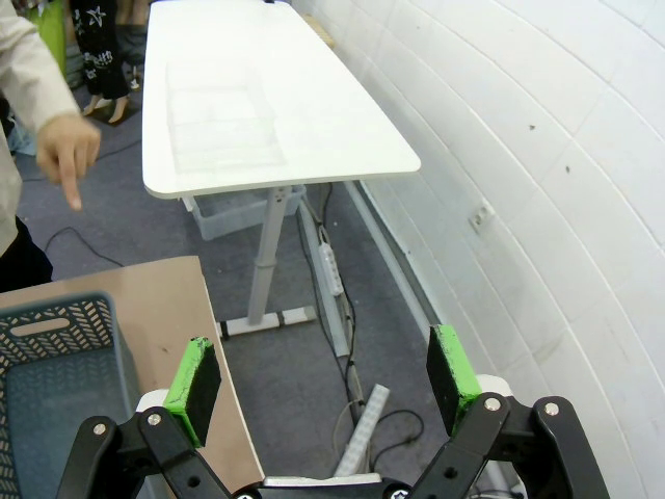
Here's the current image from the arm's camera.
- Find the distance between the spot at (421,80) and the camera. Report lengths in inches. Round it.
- 56 inches
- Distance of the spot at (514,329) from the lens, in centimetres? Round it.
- 122 centimetres
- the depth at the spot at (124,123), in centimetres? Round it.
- 202 centimetres
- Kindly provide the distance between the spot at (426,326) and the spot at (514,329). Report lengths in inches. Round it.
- 18 inches
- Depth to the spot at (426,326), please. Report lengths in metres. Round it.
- 1.62 metres
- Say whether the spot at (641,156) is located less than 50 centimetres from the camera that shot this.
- no
